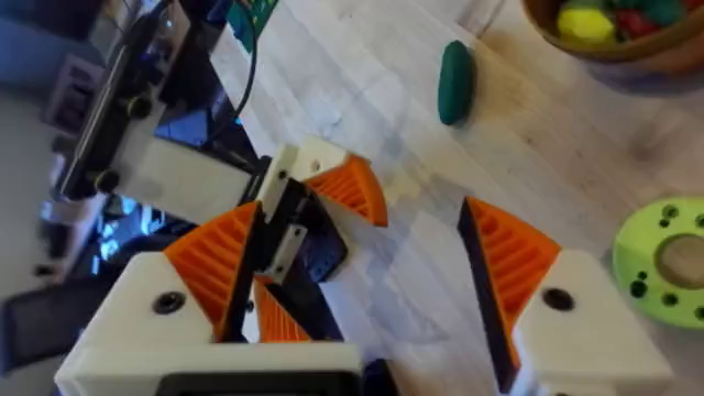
Please, the length of the dark teal vegetable at (455, 80)? (Unit: centimetres) Just the number.
8.7
Is the dark teal vegetable at (455, 80)'s width bigger than 1.6 centimeters? Answer yes or no.
Yes.
Depth estimate for the dark teal vegetable at (455, 80), please. (Unit: centimetres) Just the number.
40.9
